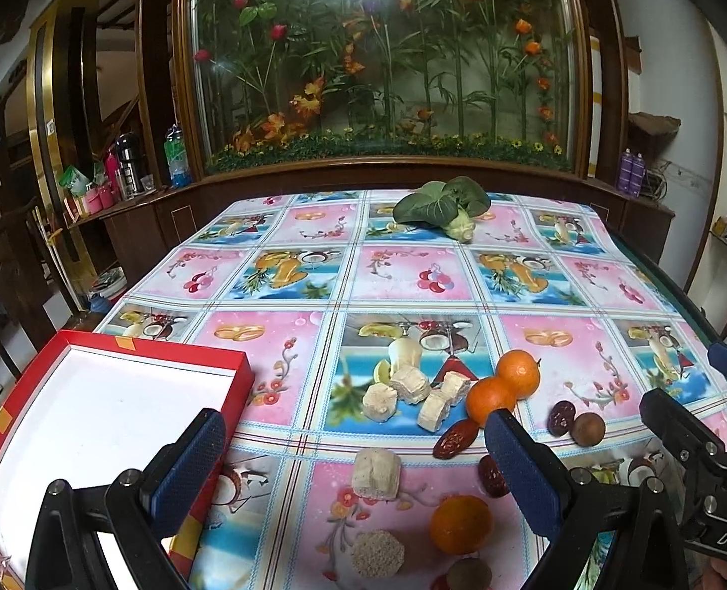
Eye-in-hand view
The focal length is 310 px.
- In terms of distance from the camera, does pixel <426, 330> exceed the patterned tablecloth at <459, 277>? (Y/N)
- N.
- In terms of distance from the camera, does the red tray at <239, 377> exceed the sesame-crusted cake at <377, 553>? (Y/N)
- Y.
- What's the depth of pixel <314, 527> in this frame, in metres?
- 0.126 m.
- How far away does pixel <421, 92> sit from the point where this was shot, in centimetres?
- 105.4 cm.
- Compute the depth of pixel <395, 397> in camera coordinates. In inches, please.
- 7.4 in.
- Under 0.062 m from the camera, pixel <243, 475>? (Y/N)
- N.
